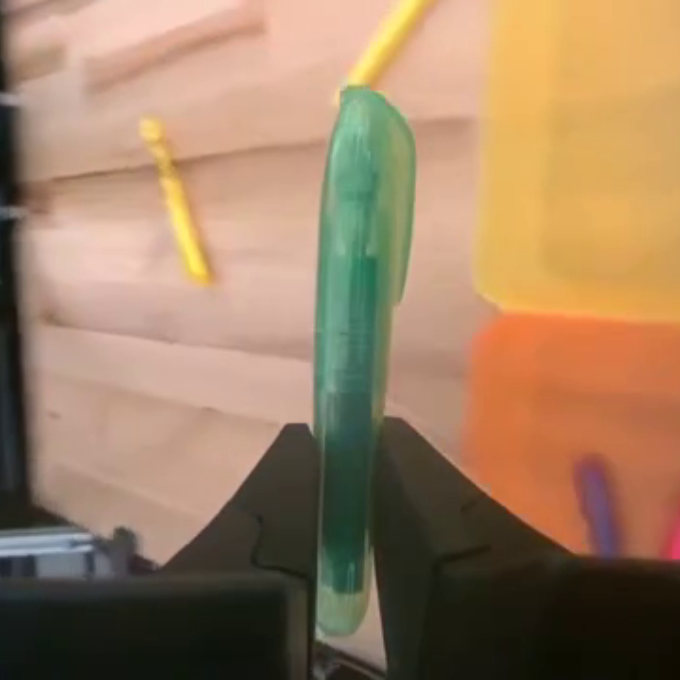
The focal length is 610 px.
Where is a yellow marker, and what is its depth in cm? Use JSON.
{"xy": [152, 129], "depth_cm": 46.4}
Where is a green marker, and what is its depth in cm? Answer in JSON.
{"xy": [369, 159], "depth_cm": 8.9}
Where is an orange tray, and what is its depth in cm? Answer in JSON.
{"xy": [677, 399], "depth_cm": 26.9}
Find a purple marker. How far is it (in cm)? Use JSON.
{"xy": [592, 480], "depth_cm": 29.5}
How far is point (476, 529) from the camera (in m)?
0.07
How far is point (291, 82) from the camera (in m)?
0.38
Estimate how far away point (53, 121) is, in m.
0.55
